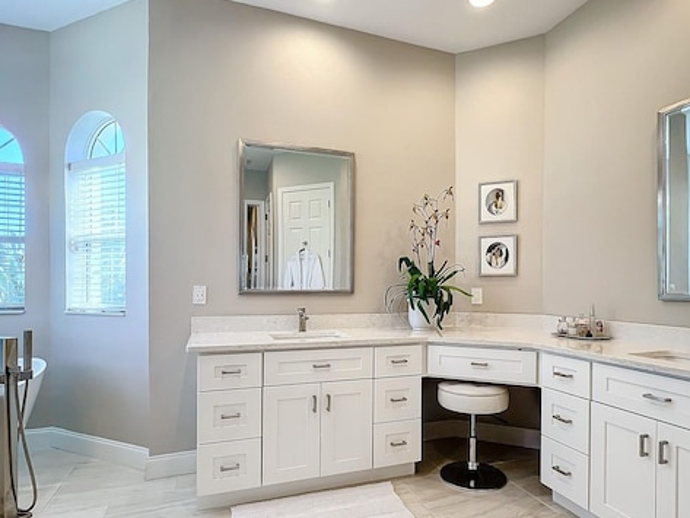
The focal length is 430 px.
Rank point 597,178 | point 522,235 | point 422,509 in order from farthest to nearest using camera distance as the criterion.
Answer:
point 522,235, point 597,178, point 422,509

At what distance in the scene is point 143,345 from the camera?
2837 mm

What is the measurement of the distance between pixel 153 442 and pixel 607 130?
3.41 metres

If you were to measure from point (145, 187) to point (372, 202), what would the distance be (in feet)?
4.95

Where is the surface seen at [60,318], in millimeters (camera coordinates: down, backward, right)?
(451, -3284, -2061)

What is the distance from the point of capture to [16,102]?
3400 mm

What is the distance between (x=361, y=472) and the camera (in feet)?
8.11

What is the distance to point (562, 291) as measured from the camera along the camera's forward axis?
9.24ft

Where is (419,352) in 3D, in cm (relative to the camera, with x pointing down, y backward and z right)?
(58, -260, 47)

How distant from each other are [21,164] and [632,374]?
4174 mm

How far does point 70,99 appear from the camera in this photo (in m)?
3.35

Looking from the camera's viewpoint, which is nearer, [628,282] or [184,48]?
[628,282]

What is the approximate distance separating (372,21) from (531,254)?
201cm

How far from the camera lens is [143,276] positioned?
284 centimetres

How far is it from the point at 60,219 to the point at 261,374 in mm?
2134

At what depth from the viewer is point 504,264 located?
10.3 ft

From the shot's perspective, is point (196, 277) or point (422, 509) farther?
point (196, 277)

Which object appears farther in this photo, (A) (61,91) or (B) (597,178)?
(A) (61,91)

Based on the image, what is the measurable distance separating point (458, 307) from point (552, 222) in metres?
0.91

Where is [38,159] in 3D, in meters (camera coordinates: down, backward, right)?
(-0.71, -3.41, -2.23)

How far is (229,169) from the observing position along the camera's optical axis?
2.96 m

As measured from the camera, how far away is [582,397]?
199 centimetres

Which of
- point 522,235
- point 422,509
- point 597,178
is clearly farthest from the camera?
point 522,235
